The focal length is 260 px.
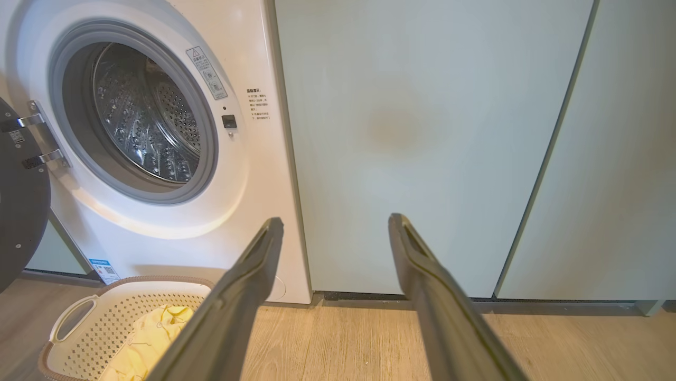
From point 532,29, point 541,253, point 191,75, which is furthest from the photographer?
point 541,253

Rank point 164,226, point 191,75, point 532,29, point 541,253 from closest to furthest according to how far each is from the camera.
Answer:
point 532,29 → point 191,75 → point 541,253 → point 164,226

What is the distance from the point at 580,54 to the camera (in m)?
0.339

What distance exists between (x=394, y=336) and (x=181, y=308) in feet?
1.590

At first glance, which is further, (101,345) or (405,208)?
(101,345)

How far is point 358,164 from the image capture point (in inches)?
17.53

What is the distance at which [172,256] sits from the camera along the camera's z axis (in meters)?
0.612

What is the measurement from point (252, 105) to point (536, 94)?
0.425 metres

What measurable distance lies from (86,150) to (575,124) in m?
0.877

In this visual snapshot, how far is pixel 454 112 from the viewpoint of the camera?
39.1 cm

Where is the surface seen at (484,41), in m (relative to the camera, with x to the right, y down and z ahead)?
(0.200, -0.201, 0.343)

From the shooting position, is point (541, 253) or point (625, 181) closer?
point (625, 181)

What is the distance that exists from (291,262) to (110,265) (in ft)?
1.642

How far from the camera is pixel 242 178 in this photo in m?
0.491

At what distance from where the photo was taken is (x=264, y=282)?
8.5 centimetres

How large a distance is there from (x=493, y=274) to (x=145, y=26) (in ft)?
2.522

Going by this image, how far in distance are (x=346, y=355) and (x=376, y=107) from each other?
1.692 feet

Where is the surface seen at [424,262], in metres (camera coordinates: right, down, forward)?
(0.028, 0.023, 0.082)

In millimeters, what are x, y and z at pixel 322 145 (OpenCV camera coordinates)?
(-22, -75, 433)

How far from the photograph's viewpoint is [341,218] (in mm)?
505

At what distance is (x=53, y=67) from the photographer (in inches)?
16.49

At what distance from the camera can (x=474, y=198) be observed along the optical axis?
46.0 cm
